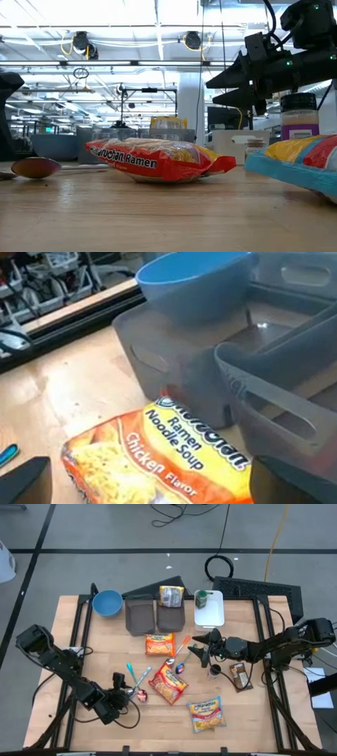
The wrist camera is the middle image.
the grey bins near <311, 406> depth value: 21 centimetres.
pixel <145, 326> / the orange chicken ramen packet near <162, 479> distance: 20 centimetres.
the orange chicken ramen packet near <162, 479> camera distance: 26 centimetres.
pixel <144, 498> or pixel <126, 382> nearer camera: Pixel <144, 498>.
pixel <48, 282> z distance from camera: 216 centimetres.
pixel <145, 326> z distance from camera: 42 centimetres.
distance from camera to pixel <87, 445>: 30 centimetres.
